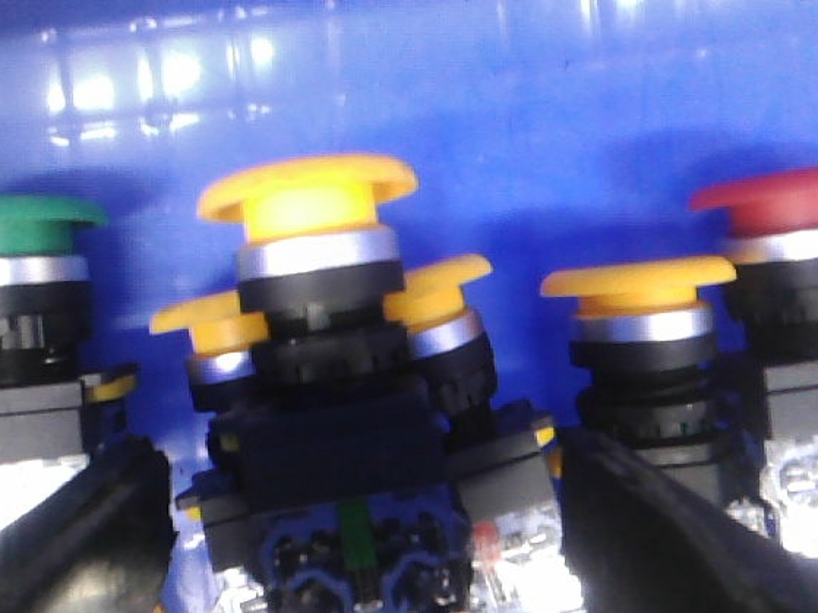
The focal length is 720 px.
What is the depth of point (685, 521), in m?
0.077
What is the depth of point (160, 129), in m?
0.177
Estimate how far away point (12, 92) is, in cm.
17.8
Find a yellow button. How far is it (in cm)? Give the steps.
Location: (318, 193)
Opposite edges: (198, 211), (415, 182)
Size in pixels = sqrt((415 - 198)^2 + (211 - 182)^2) = 219 px
Actual size ≈ 3.8 cm
Distance from the camera = focal length * actual size / size in pixels = 720 * 3.8 / 219 = 12.5 cm
